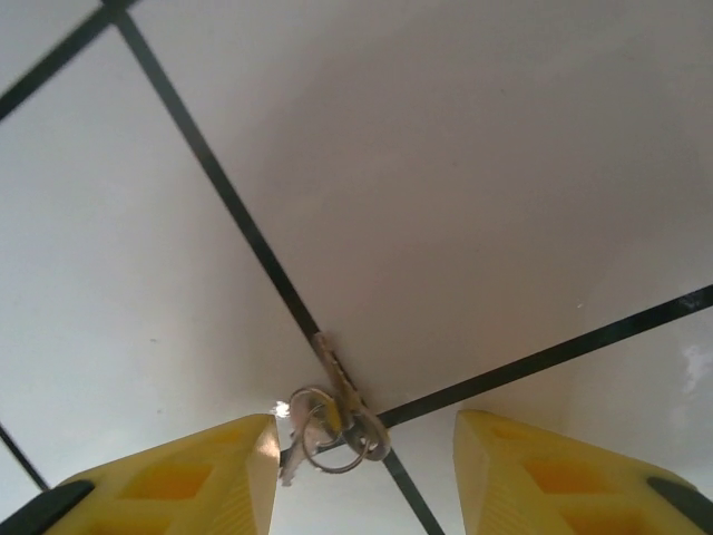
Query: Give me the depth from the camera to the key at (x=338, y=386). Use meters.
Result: roughly 0.098 meters
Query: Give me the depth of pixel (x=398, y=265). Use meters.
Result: roughly 0.088 meters
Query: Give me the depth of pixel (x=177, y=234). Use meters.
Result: roughly 0.096 meters
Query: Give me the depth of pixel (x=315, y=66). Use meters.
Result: roughly 0.080 meters
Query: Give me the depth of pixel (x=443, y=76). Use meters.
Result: roughly 0.077 meters
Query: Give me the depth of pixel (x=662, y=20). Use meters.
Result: roughly 0.069 meters
